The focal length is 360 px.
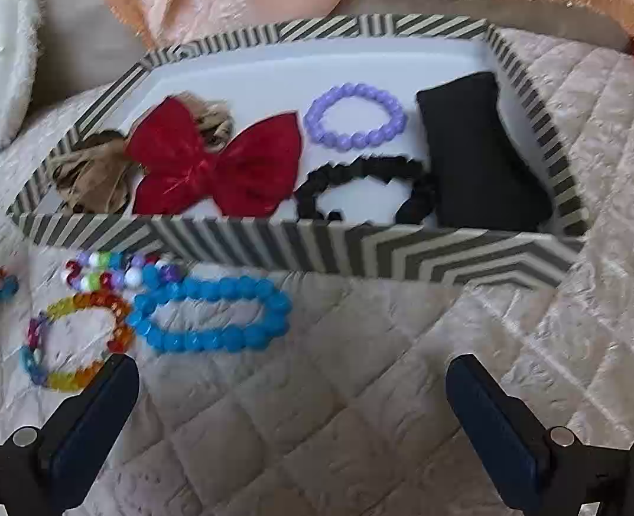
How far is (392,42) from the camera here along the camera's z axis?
0.27 m

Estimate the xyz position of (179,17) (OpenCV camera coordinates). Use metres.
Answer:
(-0.154, -0.281, 0.335)

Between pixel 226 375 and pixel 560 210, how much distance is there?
0.16 m

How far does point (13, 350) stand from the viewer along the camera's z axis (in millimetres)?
160

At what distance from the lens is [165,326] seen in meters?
0.16

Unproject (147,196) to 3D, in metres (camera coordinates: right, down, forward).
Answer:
(-0.097, -0.036, 0.191)

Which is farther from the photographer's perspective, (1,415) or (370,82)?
(370,82)

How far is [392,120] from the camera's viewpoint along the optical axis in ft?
0.68

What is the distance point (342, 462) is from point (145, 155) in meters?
0.19

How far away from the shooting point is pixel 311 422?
0.12m

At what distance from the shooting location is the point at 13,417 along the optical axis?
5.16 inches

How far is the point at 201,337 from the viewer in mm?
143

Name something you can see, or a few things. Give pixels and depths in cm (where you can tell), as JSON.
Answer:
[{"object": "black scrunchie", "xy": [367, 190], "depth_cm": 18.3}, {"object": "rainbow bracelet", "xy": [77, 344]}, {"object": "blue bracelet", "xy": [210, 314]}, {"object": "quilted bed", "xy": [343, 456], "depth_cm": 11.2}, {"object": "black pouch", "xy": [479, 148], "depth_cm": 15.0}, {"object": "purple bracelet", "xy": [355, 116]}]

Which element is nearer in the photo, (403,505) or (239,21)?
(403,505)

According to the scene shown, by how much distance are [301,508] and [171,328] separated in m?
0.10

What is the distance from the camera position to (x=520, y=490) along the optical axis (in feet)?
0.19

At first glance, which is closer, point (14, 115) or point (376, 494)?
point (376, 494)

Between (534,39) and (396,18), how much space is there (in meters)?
0.17
